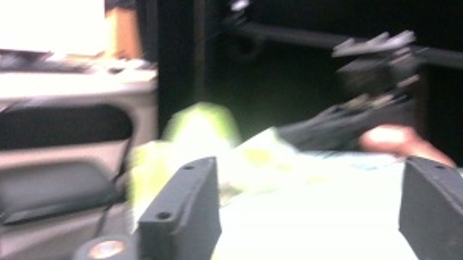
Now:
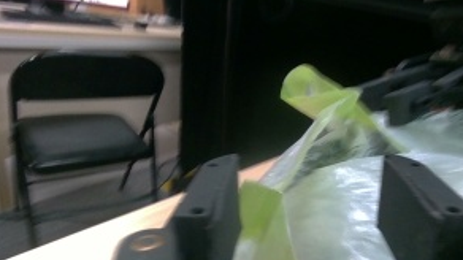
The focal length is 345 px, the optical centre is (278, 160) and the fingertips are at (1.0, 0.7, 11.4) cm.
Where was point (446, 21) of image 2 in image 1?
[356, 74]
